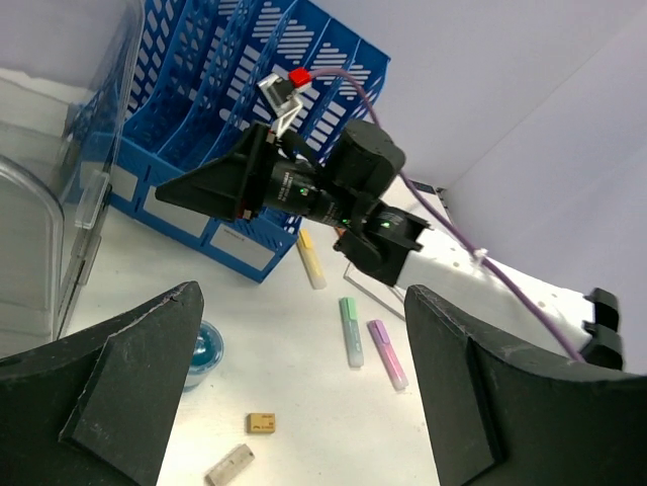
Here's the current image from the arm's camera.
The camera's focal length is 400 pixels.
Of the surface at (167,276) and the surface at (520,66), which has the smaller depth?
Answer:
the surface at (167,276)
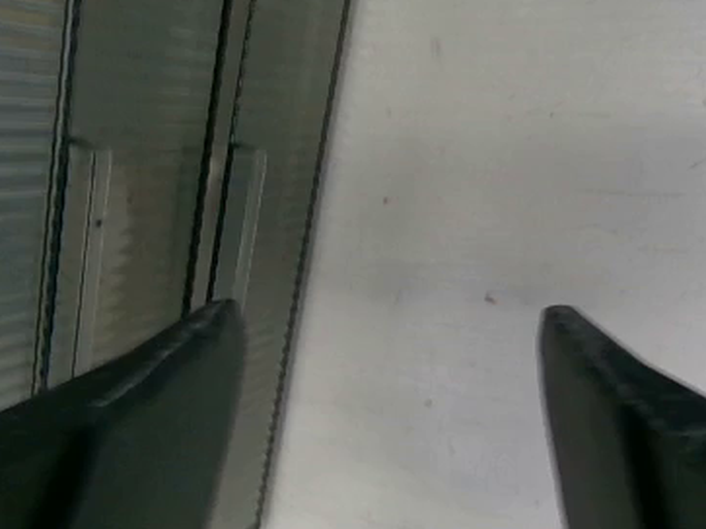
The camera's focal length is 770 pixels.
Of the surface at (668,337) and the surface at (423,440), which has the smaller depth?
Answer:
the surface at (668,337)
